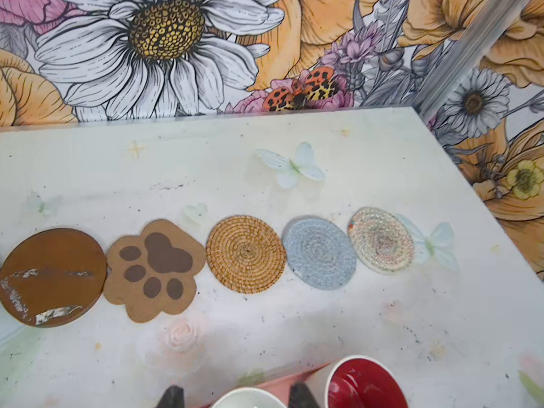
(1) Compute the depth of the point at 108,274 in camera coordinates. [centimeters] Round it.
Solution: Its depth is about 36 cm.
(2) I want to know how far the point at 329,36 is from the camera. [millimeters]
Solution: 556 mm from the camera.
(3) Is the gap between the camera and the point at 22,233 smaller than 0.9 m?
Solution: Yes.
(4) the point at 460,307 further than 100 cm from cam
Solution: No.
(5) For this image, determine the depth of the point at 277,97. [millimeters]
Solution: I'd say 617 mm.
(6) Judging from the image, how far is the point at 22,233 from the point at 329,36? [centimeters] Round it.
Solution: ~52 cm
